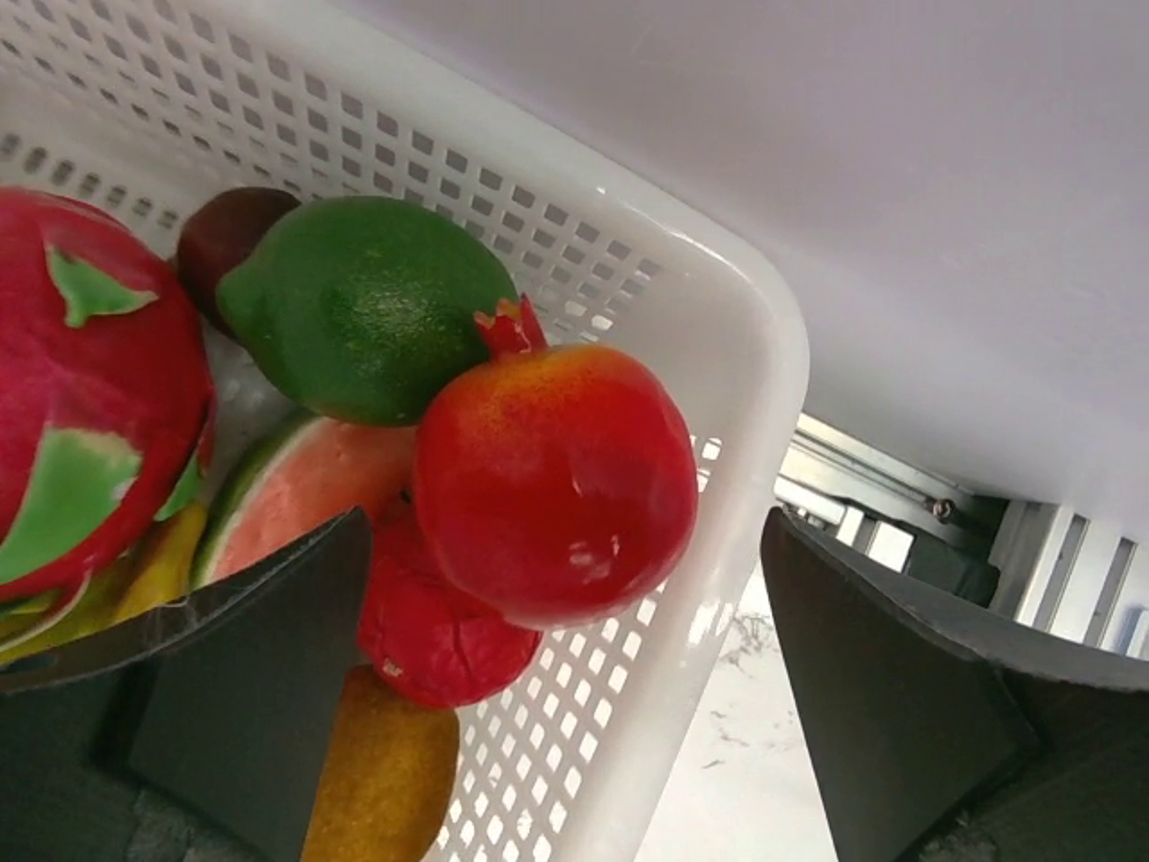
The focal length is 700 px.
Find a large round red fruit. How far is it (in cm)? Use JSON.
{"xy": [557, 485], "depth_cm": 15.7}
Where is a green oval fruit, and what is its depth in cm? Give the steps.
Pixel: (352, 304)
Endpoints: (281, 391), (450, 222)
Apparent size = √((450 - 281)² + (391 - 222)²) = 239 px
Actual size ≈ 6.8 cm
Depth = focal length × actual size / apparent size = 700 × 6.8 / 239 = 19.9 cm
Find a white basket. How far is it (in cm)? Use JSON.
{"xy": [140, 106], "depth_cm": 22.5}
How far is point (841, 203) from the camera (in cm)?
17.1
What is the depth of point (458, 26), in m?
0.164
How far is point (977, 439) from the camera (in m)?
0.286
